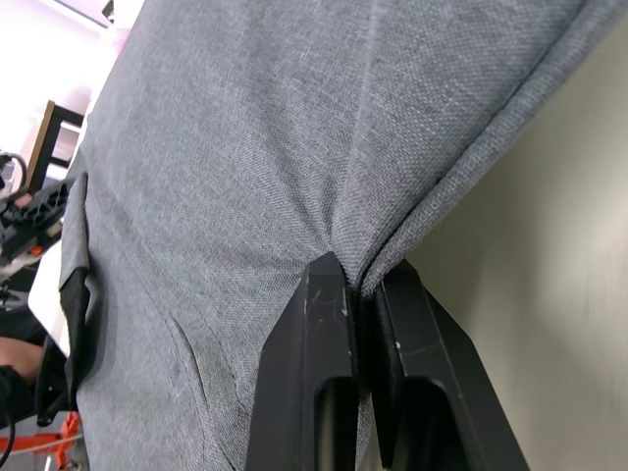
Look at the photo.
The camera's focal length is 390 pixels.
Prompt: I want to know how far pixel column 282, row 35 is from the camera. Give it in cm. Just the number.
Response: 11

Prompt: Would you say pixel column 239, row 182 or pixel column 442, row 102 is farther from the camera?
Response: pixel column 239, row 182

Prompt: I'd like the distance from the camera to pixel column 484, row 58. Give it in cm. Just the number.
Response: 6

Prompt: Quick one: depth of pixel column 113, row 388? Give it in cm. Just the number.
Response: 19

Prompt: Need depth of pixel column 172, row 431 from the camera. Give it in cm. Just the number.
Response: 13

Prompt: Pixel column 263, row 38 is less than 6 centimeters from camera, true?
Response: Nope.

